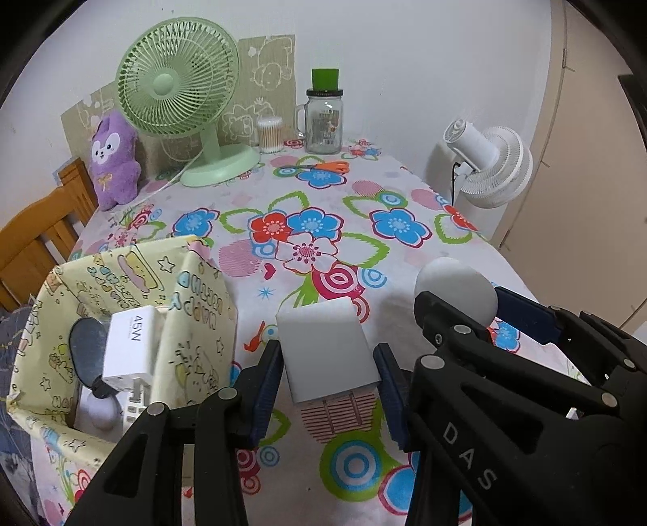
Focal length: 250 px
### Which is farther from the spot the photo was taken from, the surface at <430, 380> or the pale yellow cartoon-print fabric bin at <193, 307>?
pale yellow cartoon-print fabric bin at <193, 307>

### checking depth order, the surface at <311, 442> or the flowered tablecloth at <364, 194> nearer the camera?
surface at <311, 442>

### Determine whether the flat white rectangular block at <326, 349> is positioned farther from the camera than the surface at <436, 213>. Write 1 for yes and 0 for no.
0

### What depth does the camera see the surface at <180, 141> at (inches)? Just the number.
17.4

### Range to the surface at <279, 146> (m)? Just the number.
0.483

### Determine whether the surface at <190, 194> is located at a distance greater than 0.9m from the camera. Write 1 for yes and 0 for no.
0

